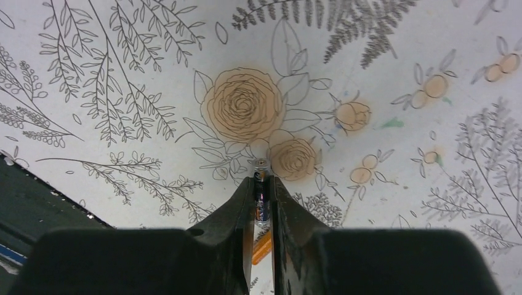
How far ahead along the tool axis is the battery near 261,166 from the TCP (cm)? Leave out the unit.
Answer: 0.8
